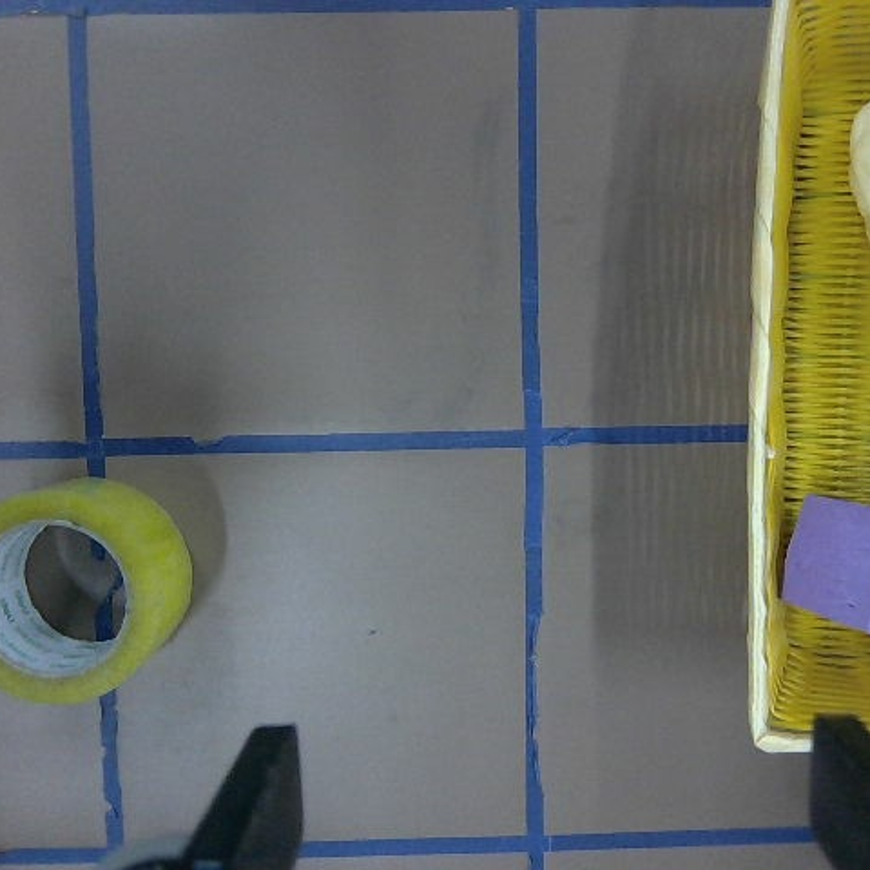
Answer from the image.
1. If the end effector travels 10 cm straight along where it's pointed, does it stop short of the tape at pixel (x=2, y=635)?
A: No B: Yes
B
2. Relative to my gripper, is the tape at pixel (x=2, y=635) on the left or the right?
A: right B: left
B
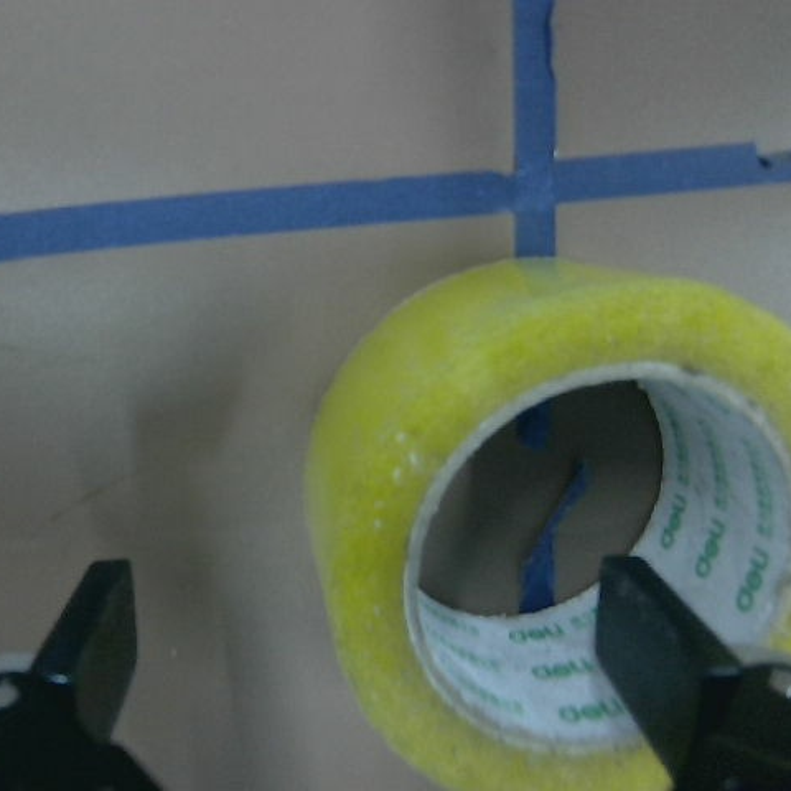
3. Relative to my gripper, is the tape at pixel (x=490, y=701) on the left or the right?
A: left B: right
B
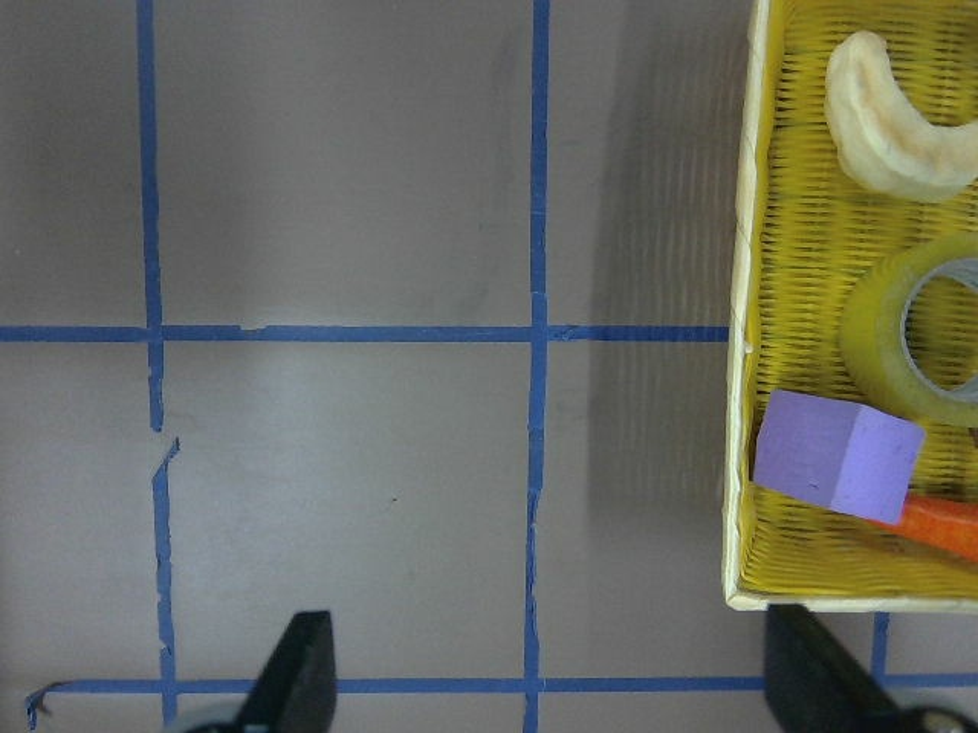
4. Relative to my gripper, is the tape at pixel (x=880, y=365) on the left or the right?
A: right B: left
A
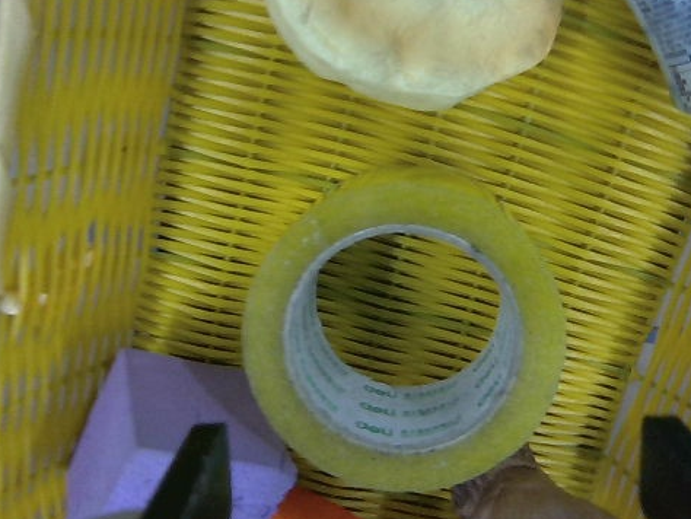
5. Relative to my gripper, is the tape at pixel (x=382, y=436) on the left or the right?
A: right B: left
B
